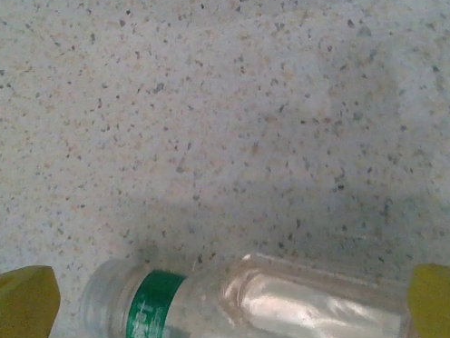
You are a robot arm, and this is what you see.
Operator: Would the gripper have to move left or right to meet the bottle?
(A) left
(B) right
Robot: B
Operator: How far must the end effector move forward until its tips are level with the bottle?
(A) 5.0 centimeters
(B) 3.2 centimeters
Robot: B
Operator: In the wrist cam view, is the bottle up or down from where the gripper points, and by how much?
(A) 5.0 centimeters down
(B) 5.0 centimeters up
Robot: A
